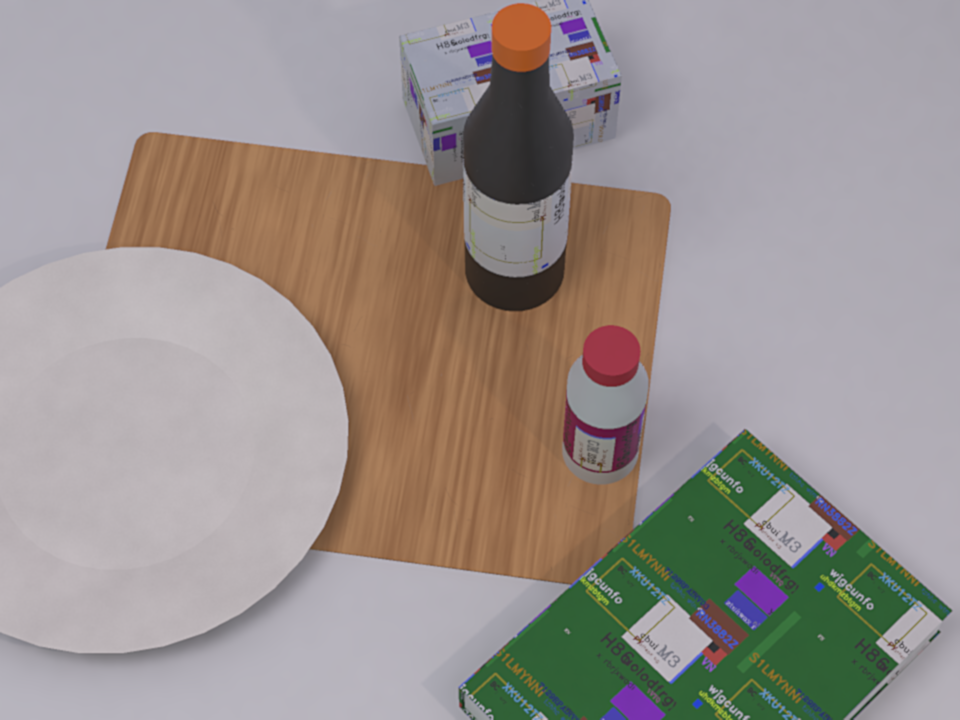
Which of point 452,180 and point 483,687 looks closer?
point 483,687

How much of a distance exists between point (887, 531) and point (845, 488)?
0.034 metres

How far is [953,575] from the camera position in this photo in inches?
43.87

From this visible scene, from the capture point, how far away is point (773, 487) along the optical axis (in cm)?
110.5

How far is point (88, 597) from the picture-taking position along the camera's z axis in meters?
1.095

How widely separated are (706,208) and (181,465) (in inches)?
13.98

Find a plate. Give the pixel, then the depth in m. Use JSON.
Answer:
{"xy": [156, 447], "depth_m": 1.146}

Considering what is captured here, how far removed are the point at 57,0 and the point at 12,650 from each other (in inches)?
17.63

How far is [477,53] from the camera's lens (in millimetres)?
1204

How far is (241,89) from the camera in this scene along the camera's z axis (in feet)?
4.183

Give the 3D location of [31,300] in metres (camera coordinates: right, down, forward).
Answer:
(-0.263, -0.035, 1.181)

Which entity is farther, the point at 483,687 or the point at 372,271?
the point at 372,271

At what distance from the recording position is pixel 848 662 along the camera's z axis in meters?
1.056

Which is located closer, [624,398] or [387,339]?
[624,398]

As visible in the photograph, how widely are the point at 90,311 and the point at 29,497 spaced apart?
0.120 metres

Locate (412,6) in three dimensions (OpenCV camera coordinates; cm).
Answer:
(-4.4, -22.9, 130.7)

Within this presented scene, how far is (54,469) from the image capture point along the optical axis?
113.9 centimetres

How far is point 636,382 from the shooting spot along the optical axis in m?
1.061
